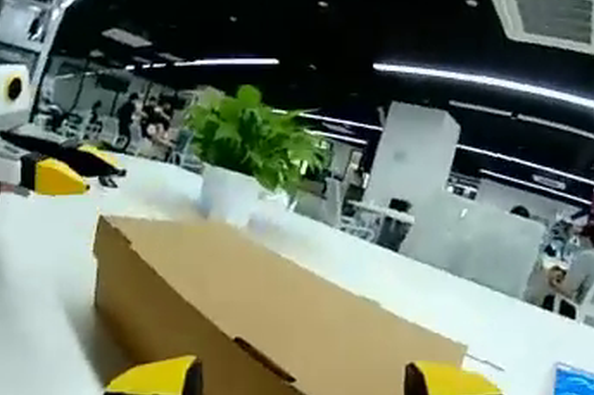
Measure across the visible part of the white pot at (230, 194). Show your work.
Real size ≈ 13.8 cm
Edges: (203, 189), (255, 205)
Apparent size = √((255 − 203)² + (205 − 189)²) = 54 px
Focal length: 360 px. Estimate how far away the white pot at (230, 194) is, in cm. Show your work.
Depth = focal length × real size ÷ apparent size = 360 × 13.8 ÷ 54 = 92.0 cm
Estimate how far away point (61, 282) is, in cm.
32.9
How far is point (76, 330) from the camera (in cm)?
26.1
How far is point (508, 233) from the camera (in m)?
1.025
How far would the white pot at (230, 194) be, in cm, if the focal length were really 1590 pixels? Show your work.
Depth = focal length × real size ÷ apparent size = 1590 × 13.8 ÷ 54 = 406.3 cm
